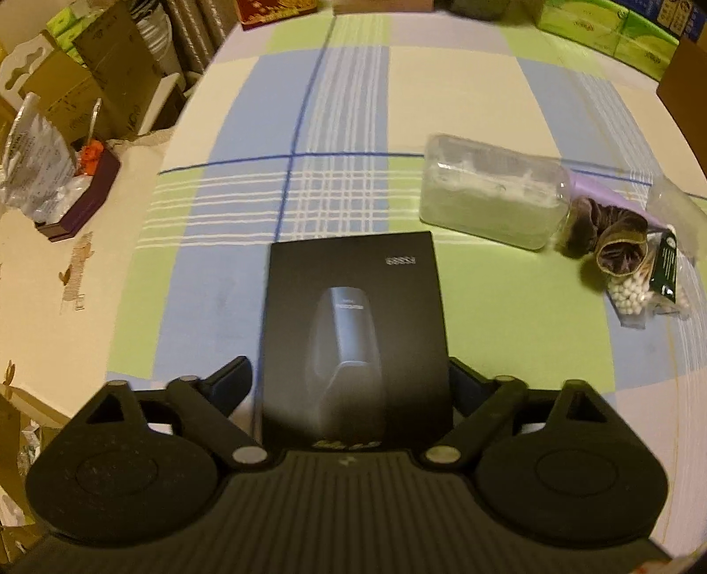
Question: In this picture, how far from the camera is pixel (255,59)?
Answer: Approximately 30.4 cm.

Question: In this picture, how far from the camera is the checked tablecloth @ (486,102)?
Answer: Approximately 24.7 cm.

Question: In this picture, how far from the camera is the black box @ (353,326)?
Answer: Approximately 12.3 cm.

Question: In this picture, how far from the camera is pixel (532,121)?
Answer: Approximately 23.5 cm.

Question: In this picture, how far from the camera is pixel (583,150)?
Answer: Approximately 22.0 cm.

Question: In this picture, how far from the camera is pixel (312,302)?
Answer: Approximately 12.9 cm.

